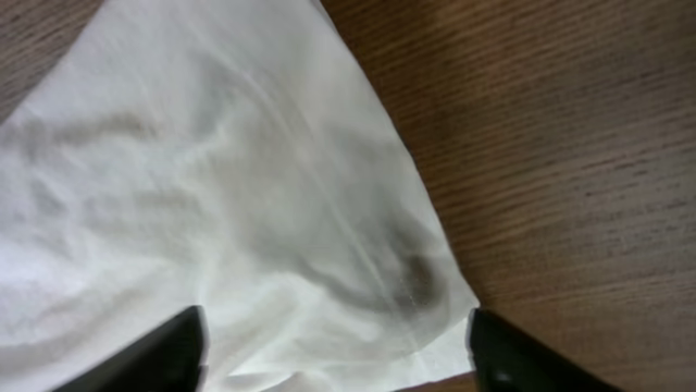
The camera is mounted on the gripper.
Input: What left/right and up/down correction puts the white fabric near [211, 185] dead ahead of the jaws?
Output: Left 4.8 cm / up 2.1 cm.
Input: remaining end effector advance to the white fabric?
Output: 4.5 cm.
